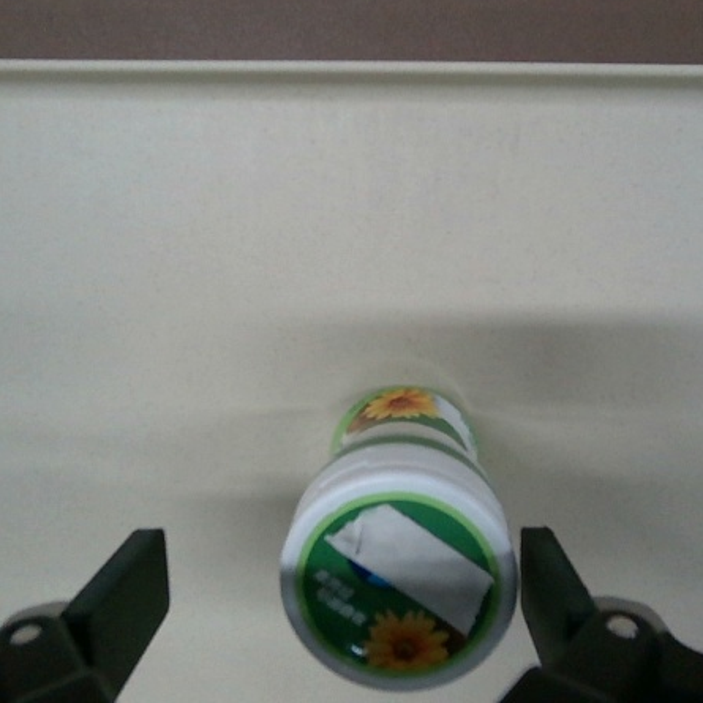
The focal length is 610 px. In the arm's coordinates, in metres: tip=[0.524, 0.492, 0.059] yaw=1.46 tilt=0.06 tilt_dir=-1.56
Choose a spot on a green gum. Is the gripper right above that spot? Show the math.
Green gum: at (402, 578)
Going straight down, the gripper lands at: (346, 533)
Offset right in the picture ≈ 0.014 m
Offset up in the picture ≈ -0.001 m
Picture right, in the arm's axes = (cos(yaw), sin(yaw)) = (cos(1.46), sin(1.46)) = (0.111, 0.994)
Picture up, in the arm's axes = (-sin(yaw), cos(yaw)) = (-0.994, 0.111)
Move = offset right × picture right + offset up × picture up = 0.014 × (0.111, 0.994) + (-0.001) × (-0.994, 0.111) = (0.003, 0.014) m
Goal = tip + move = (0.524, 0.492) + (0.003, 0.014) = (0.527, 0.506) m
Length of the move = √(0.003² + 0.014²) = 0.014 m
Lined up (within 0.02 m)? 0.014 < 0.02, so yes
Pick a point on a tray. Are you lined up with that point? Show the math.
Tray: at (62, 259)
Going straight down, the gripper lands at: (346, 533)
Offset right in the picture ≈ -0.108 m
Offset up in the picture ≈ 0.070 m
Picture right, in the arm's axes = (cos(yaw), sin(yaw)) = (cos(1.46), sin(1.46)) = (0.111, 0.994)
Picture up, in the arm's axes = (-sin(yaw), cos(yaw)) = (-0.994, 0.111)
Move = offset right × picture right + offset up × picture up = -0.108 × (0.111, 0.994) + 0.070 × (-0.994, 0.111) = (-0.082, -0.100) m
Goal = tip + move = (0.524, 0.492) + (-0.082, -0.100) = (0.442, 0.392) m
Length of the move = √((-0.082)² + (-0.100)²) = 0.129 m
Lined up (within 0.02 m)? 0.129 ≥ 0.02, so no
